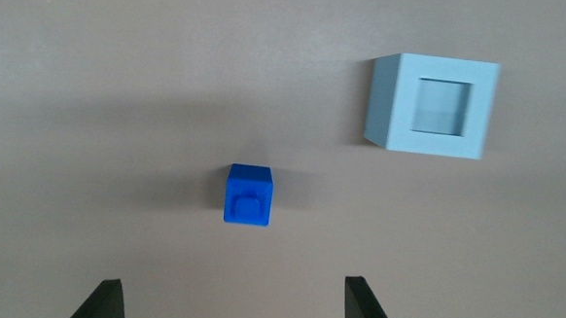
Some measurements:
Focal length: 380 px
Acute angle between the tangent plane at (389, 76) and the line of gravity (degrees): 0
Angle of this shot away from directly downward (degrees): 12
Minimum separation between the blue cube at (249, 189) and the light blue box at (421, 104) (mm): 109
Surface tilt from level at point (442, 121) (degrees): 6
